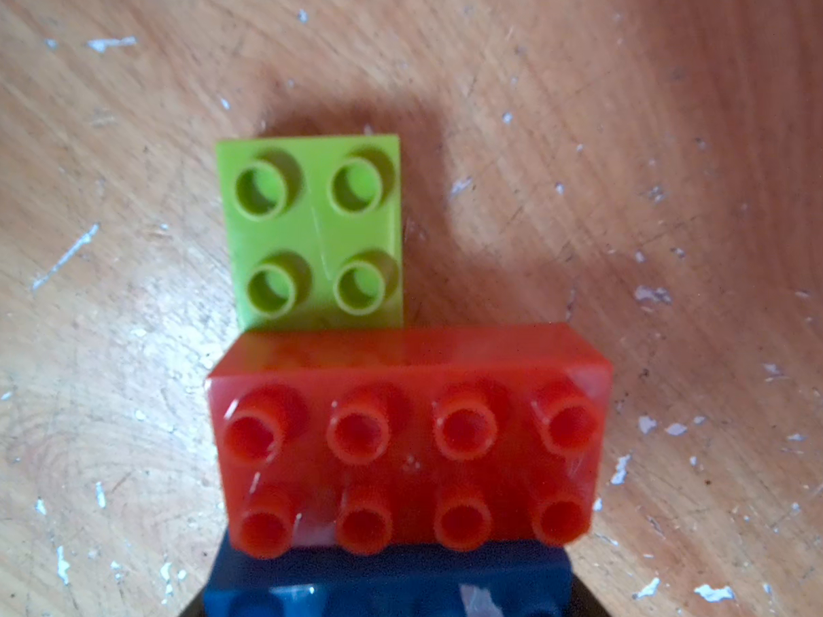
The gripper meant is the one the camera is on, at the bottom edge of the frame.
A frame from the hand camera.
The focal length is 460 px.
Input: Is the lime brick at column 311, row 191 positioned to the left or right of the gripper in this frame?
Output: Left
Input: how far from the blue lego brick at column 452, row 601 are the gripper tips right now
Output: Around 1 inch
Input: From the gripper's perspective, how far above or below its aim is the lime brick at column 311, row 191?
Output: 3 inches up
